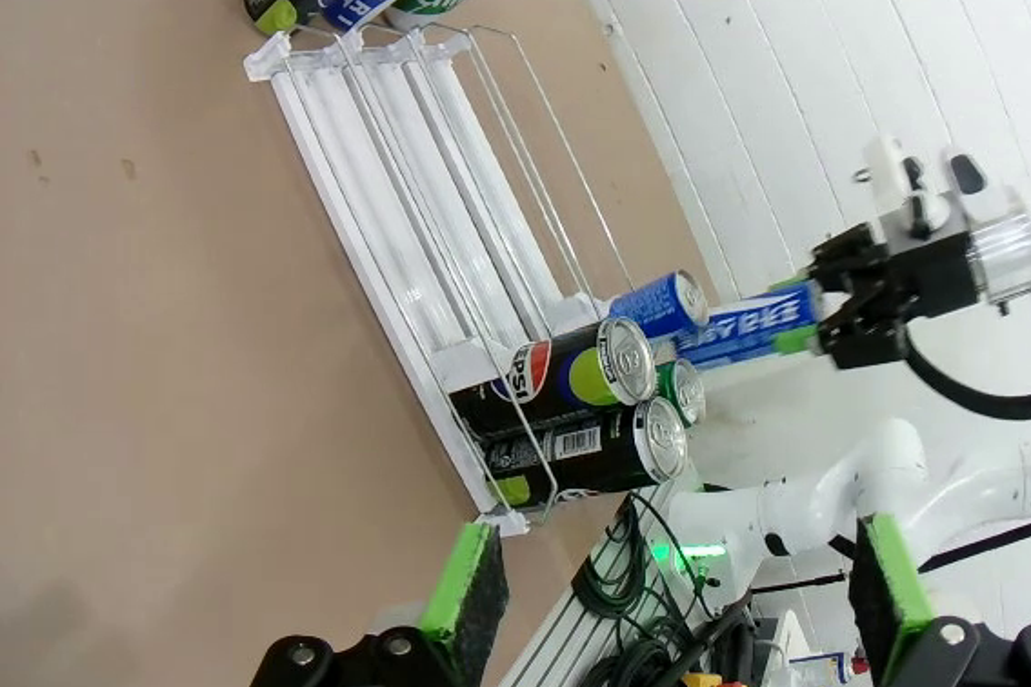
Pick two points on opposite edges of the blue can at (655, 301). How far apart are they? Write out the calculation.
Real size ~ 4.4 cm
Edge pixels: (647, 284), (670, 333)
Apparent size = sqrt((670 - 647)**2 + (333 - 284)**2) = 54 px
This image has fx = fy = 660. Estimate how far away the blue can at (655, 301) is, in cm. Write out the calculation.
Distance from the camera = focal length * real size / apparent size = 660 * 4.4 / 54 = 53.8 cm
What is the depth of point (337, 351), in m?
0.396
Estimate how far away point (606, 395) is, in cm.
38.7
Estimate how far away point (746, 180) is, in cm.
191.8
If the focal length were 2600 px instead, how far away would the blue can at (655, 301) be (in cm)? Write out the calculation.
Distance from the camera = focal length * real size / apparent size = 2600 * 4.4 / 54 = 211.9 cm
